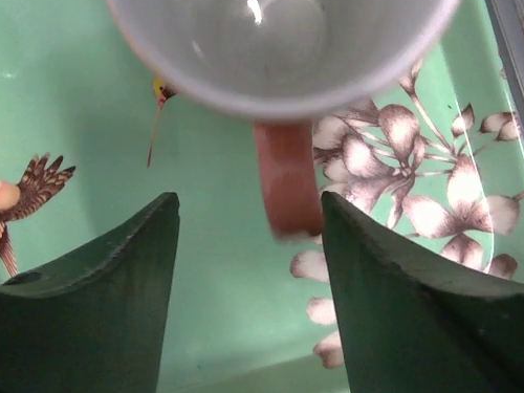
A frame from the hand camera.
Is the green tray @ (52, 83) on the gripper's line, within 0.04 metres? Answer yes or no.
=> no
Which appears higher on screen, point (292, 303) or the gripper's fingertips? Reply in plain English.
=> In the picture, the gripper's fingertips appear higher than point (292, 303).
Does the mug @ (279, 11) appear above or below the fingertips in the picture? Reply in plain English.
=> The mug @ (279, 11) appears above the fingertips in the picture.
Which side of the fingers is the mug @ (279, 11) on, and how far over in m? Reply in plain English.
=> That's 0.010 metres right.
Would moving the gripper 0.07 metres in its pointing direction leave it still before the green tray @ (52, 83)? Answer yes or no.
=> no
